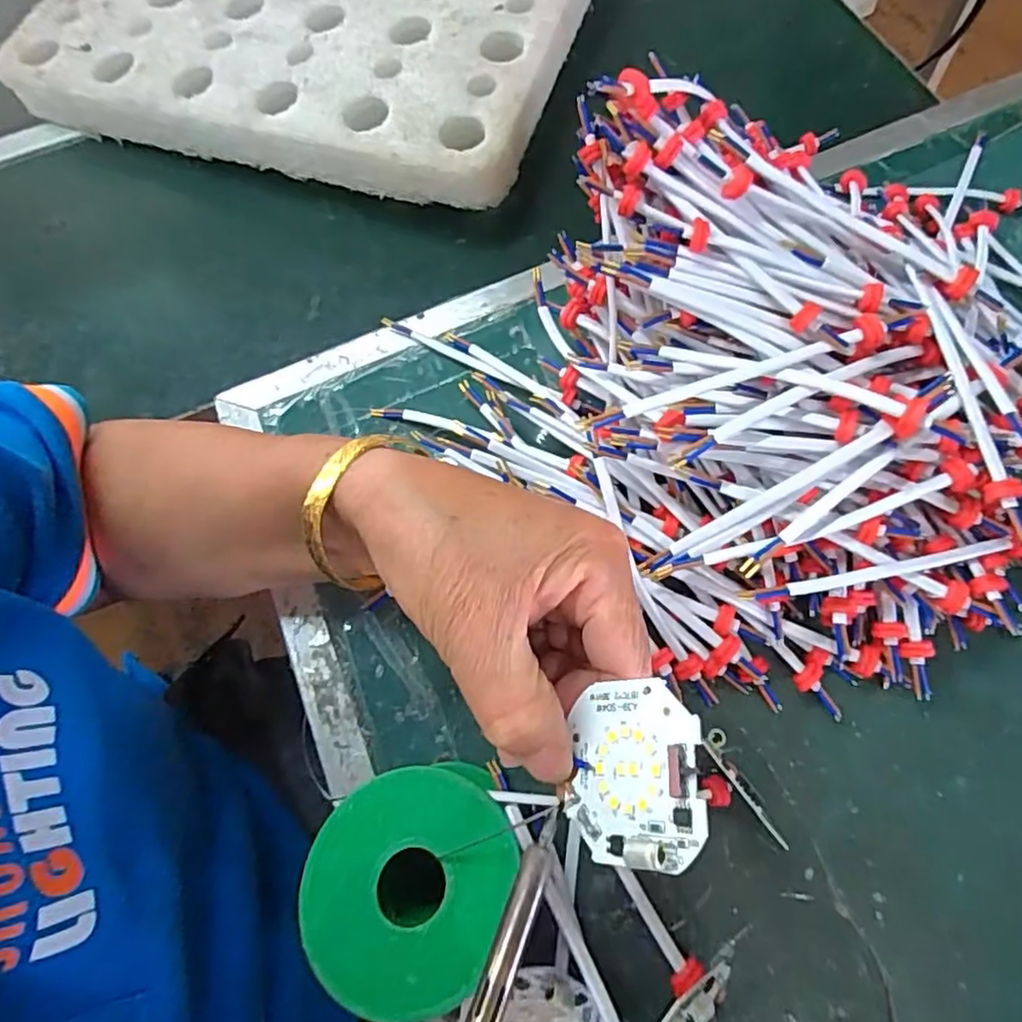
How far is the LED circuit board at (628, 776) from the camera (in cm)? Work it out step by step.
Opposite edges: (636, 679), (636, 871)
True span ≈ 5.3 cm
Apparent span = 871 − 679 = 192 px
Focal length ≈ 630 px
Distance = focal length × true span ÷ apparent span = 630 × 5.3 ÷ 192 = 17.4 cm
